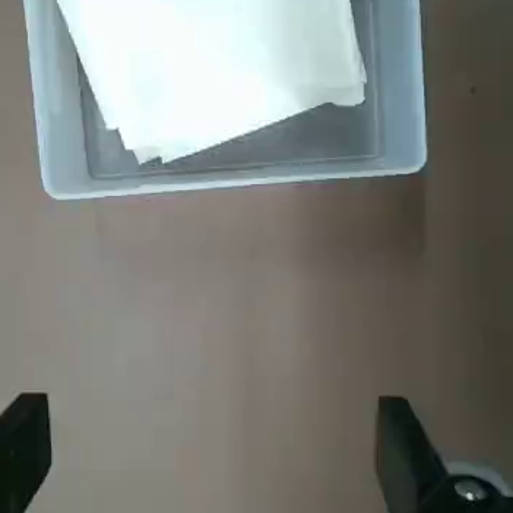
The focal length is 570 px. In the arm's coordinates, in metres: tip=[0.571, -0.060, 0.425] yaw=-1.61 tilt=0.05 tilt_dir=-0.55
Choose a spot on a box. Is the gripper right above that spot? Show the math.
Box: pixel (215, 180)
Where the gripper would land: (235, 236)
Error right in the picture ≈ -0.016 m
Error up in the picture ≈ 0.058 m
Picture right, in the arm's axes = (cos(yaw), sin(yaw)) = (cos(-1.61), sin(-1.61)) = (-0.039, -0.999)
Picture up, in the arm's axes = (-sin(yaw), cos(yaw)) = (0.999, -0.039)
Move = error right · picture right + error up · picture up = -0.016 · (-0.039, -0.999) + 0.058 · (0.999, -0.039) = (0.059, 0.014) m
New position = tip + move = (0.571, -0.060) + (0.059, 0.014) = (0.630, -0.046) m
Distance to move = √(0.059² + 0.014²) = 0.061 m
Lined up (within 0.02 m)? 0.061 ≥ 0.02, so no
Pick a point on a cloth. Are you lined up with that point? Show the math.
Cloth: pixel (209, 15)
Where the gripper would land: (235, 236)
Error right in the picture ≈ -0.020 m
Error up in the picture ≈ 0.197 m
Picture right, in the arm's axes = (cos(yaw), sin(yaw)) = (cos(-1.61), sin(-1.61)) = (-0.039, -0.999)
Picture up, in the arm's axes = (-sin(yaw), cos(yaw)) = (0.999, -0.039)
Move = error right · picture right + error up · picture up = -0.020 · (-0.039, -0.999) + 0.197 · (0.999, -0.039) = (0.198, 0.012) m
New position = tip + move = (0.571, -0.060) + (0.198, 0.012) = (0.769, -0.048) m
Distance to move = √(0.198² + 0.012²) = 0.198 m
Lined up (within 0.02 m)? 0.198 ≥ 0.02, so no
